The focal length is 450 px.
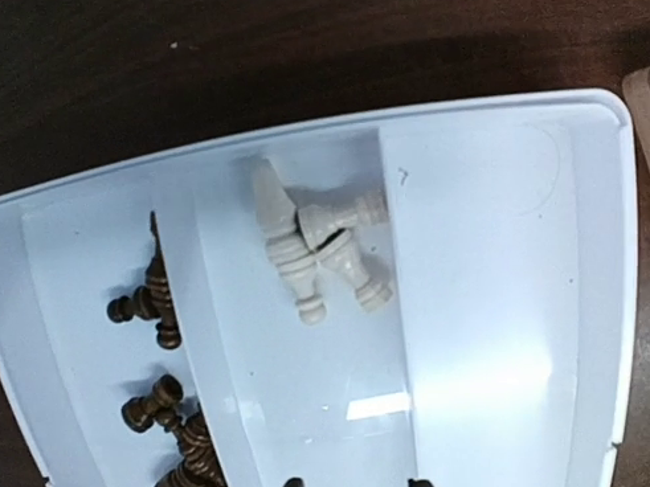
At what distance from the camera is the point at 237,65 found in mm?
172

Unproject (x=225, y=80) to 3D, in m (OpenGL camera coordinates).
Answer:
(-0.041, 0.067, -0.173)

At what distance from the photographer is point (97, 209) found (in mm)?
185

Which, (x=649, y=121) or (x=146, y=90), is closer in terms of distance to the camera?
(x=649, y=121)

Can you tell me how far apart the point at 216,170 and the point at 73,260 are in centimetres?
8.6

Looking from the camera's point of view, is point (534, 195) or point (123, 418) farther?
point (123, 418)

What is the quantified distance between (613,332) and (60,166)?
0.817 ft

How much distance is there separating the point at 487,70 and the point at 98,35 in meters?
0.172

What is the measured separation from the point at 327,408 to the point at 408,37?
160mm

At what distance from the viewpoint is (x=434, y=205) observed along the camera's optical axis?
169mm

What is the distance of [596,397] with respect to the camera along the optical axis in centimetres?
15.3

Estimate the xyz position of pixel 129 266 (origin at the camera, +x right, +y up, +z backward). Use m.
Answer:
(-0.088, -0.010, -0.188)

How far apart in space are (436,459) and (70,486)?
0.622ft

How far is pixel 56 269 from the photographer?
19.3 cm

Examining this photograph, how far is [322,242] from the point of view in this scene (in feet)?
0.569

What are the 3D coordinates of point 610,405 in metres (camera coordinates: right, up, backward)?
(0.110, -0.062, -0.139)

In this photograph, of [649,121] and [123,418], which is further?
[123,418]

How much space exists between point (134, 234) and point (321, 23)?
0.389ft

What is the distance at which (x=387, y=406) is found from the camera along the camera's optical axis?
0.608 feet

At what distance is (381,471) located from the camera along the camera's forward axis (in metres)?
0.192

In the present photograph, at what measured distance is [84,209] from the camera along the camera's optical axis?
0.186 meters
